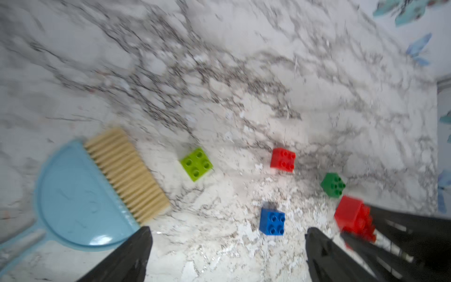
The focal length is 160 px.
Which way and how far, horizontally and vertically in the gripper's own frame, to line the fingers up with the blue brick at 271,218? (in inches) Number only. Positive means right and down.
+2.6, +4.5

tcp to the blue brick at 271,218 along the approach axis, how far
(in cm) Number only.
10.3

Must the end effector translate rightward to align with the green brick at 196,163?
Nope

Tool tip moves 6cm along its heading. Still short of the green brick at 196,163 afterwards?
Yep

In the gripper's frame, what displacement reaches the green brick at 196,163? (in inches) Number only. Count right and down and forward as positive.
-1.6, +1.1, +4.4

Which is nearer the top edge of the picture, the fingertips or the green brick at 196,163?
The green brick at 196,163

